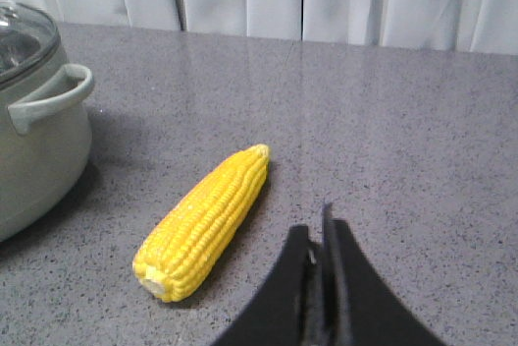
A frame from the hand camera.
To reach the pot near (44, 89), the corn would have to move horizontally in the image, toward the left.
Looking at the image, the corn is positioned relative to the pot near (44, 89) in this vertical direction: down.
